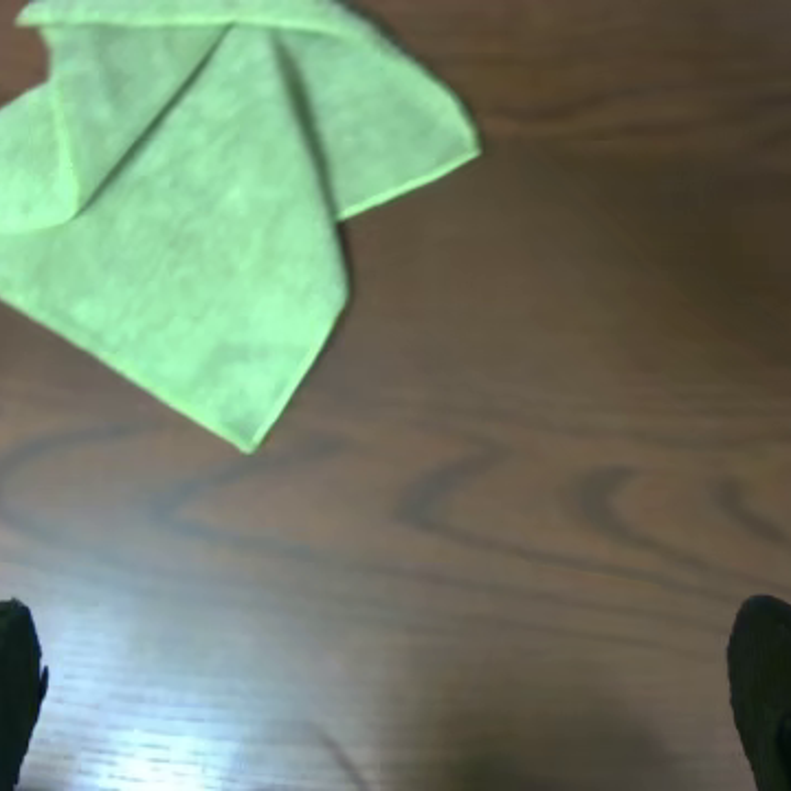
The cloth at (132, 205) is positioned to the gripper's left.
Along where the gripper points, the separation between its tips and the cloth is 34.1 cm.
